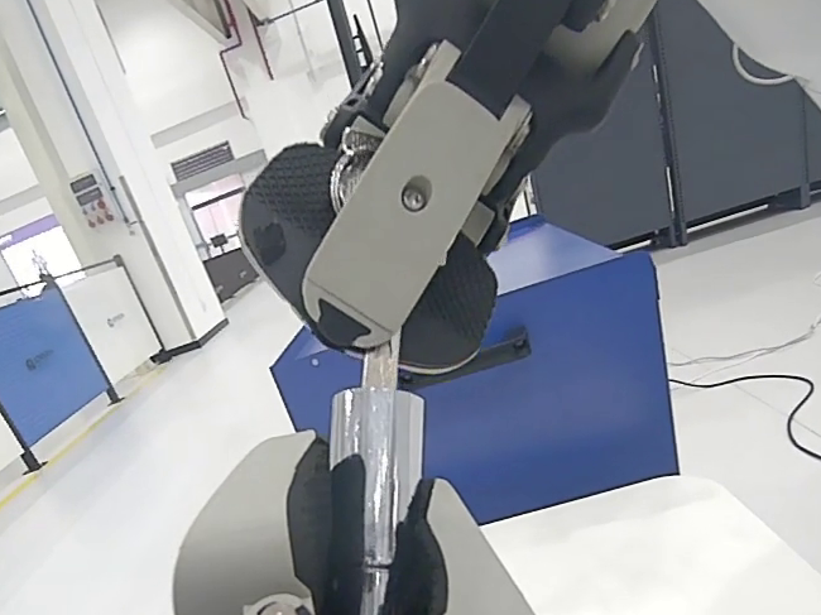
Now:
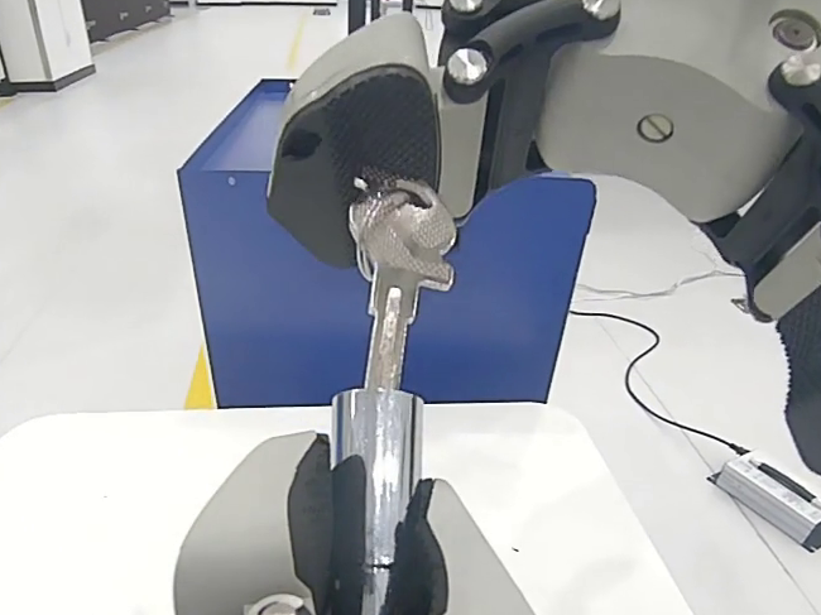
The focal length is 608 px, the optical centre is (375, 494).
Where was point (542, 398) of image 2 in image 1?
[673, 470]
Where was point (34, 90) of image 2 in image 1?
[185, 351]
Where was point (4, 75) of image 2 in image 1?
[160, 346]
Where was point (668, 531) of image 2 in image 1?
out of view
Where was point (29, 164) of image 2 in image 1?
[188, 408]
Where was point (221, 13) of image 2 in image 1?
hidden
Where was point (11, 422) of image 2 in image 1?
out of view
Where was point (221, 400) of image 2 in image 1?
hidden
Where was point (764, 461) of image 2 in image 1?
out of view
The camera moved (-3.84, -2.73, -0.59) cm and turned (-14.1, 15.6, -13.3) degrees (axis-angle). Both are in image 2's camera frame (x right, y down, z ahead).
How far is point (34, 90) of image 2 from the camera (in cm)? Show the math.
Match in image 1: (185, 351)
Lens distortion: too large to triangulate
Depth by eye ~ 526.7 cm
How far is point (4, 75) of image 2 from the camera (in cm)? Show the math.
Match in image 1: (160, 346)
Lens distortion: too large to triangulate
Depth by eye ~ 511.6 cm
